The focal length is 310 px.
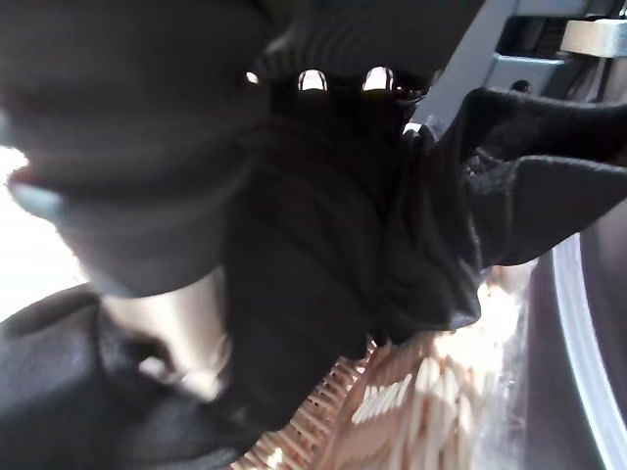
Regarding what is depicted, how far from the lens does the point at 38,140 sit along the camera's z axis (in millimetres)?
55

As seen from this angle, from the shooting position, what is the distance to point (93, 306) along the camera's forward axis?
0.119 m

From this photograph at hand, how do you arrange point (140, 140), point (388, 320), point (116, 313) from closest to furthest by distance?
1. point (140, 140)
2. point (116, 313)
3. point (388, 320)

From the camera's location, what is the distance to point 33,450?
11.9cm

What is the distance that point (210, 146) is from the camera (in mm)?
69

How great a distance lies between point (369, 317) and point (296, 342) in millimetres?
35

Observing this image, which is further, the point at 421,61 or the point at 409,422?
the point at 409,422

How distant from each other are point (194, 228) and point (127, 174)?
20 mm

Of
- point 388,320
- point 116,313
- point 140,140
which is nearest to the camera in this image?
point 140,140

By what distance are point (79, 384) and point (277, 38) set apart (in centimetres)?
12.2

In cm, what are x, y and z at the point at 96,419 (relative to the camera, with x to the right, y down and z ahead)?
(-6.8, 5.7, 10.5)

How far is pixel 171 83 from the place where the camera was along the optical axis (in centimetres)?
5.7

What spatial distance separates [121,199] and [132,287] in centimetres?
3.0

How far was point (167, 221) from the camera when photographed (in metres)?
0.074

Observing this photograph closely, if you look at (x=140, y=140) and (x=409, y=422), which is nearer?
(x=140, y=140)

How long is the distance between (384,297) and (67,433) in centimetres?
13.0

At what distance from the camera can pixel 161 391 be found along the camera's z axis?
114mm

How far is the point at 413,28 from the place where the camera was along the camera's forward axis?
70mm

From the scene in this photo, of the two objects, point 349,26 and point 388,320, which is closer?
point 349,26

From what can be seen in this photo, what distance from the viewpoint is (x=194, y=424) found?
0.112 metres

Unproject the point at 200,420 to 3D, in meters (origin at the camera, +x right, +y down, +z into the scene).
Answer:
(-0.036, 0.063, 0.114)

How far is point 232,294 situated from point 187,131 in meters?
0.065

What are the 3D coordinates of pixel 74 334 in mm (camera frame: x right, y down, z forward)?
(-82, 31, 113)
